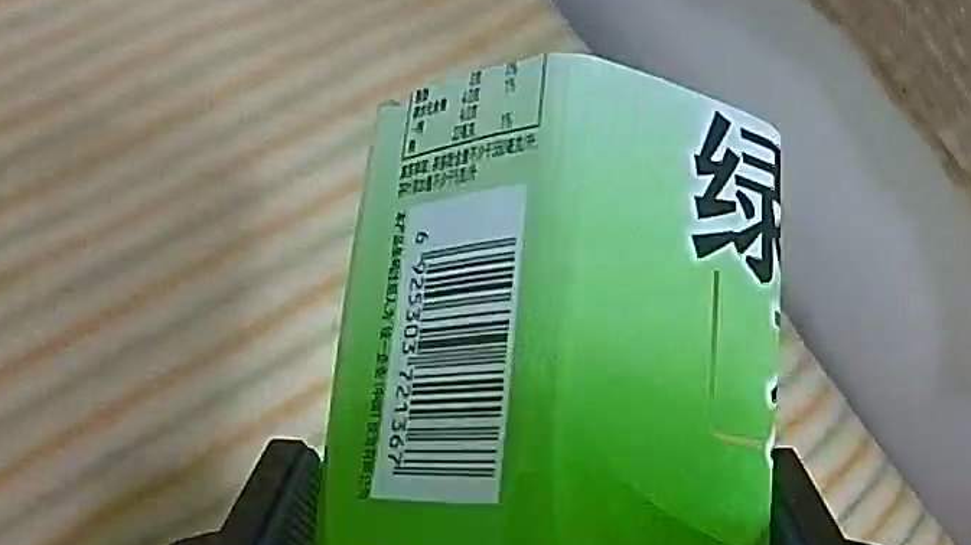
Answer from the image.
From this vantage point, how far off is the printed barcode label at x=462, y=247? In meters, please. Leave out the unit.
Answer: 0.100
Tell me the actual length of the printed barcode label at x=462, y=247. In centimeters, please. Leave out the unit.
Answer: 3.5
